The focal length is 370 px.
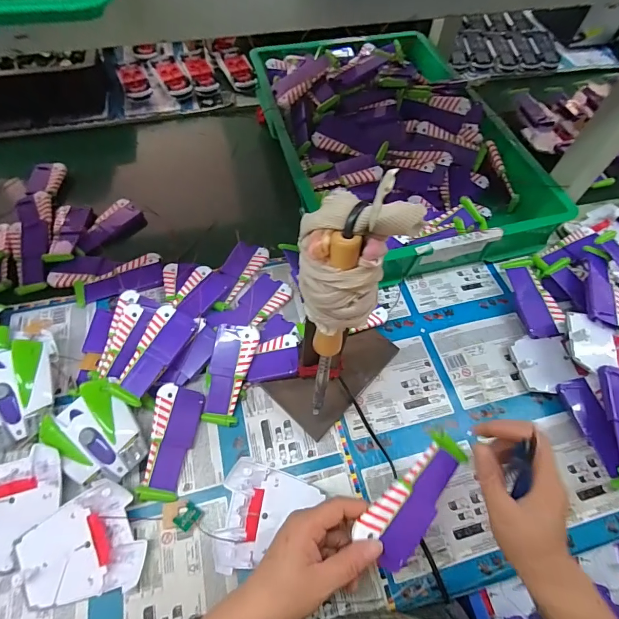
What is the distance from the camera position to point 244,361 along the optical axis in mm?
445

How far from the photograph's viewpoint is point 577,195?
532 mm

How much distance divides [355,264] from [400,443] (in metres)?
0.295

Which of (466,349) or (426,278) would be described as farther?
(426,278)

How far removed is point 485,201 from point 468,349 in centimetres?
28.0

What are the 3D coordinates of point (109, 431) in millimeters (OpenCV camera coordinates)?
(-218, 133, 401)

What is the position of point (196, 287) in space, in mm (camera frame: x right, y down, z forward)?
(-155, -30, 502)

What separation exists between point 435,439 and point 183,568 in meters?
0.284

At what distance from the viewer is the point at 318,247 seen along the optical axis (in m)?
0.221

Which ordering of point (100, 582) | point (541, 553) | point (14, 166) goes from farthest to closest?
point (14, 166) → point (100, 582) → point (541, 553)

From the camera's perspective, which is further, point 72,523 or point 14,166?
point 14,166

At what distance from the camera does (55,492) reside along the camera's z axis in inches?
15.03

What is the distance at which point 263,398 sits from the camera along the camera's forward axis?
18.08 inches

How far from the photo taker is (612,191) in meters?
0.664

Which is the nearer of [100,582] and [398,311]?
[100,582]

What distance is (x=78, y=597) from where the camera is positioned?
0.349 meters

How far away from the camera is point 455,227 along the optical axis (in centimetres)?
52.4

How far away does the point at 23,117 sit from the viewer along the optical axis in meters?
0.685

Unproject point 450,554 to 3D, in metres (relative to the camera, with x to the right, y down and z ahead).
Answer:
(0.146, 0.255, 0.383)

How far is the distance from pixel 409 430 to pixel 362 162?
0.407 metres

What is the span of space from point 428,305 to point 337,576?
0.353m

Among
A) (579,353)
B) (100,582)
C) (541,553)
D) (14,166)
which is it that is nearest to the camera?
(541,553)

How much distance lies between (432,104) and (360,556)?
24.81 inches
